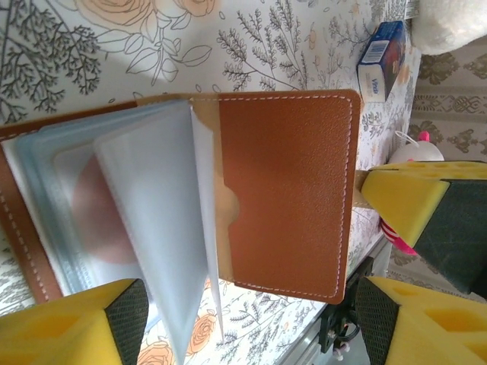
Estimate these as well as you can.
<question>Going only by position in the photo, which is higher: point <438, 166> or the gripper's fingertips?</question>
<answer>point <438, 166></answer>
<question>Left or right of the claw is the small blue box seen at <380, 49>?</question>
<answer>right</answer>
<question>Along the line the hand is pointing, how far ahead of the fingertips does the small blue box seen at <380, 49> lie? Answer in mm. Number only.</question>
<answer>265</answer>
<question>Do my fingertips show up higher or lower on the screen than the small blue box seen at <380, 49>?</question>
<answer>lower</answer>
